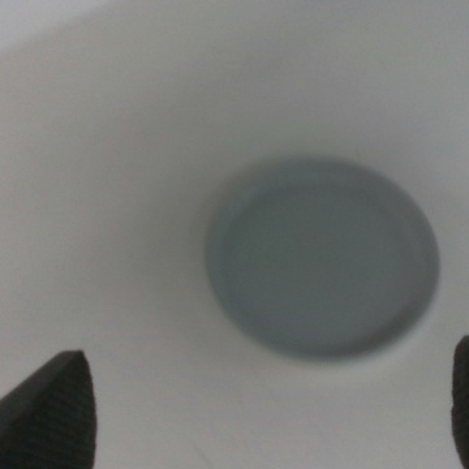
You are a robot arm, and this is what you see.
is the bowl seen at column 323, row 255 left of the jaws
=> No
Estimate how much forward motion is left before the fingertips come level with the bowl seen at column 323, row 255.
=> About 330 mm along the axis.
